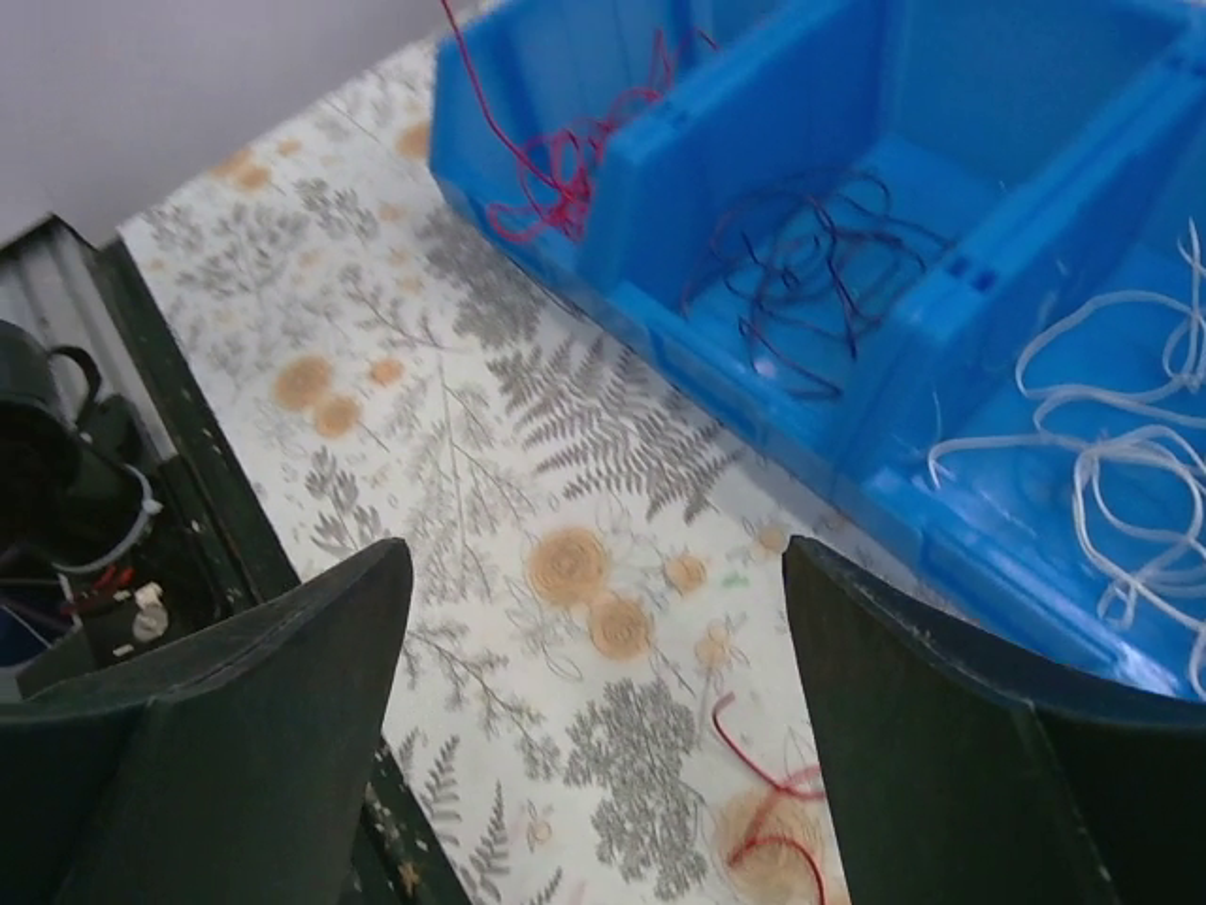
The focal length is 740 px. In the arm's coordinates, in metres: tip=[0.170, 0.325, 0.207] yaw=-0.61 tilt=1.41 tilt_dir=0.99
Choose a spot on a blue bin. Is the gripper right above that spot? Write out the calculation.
Blue bin: pixel (1140, 212)
Spot straight below the gripper: (693, 735)
Error right in the image: about 0.222 m
Error up in the image: about 0.209 m
Image right, in the arm's axes = (cos(yaw), sin(yaw)) = (cos(-0.61), sin(-0.61)) = (0.820, -0.573)
Image up, in the arm's axes = (-sin(yaw), cos(yaw)) = (0.573, 0.820)
Move = error right * image right + error up * image up = 0.222 * (0.820, -0.573) + 0.209 * (0.573, 0.820) = (0.302, 0.044) m
Goal = tip + move = (0.170, 0.325) + (0.302, 0.044) = (0.472, 0.369) m
Distance to move = sqrt(0.302^2 + 0.044^2) = 0.305 m
Lined up (within 0.02 m)? 0.305 >= 0.02, so no
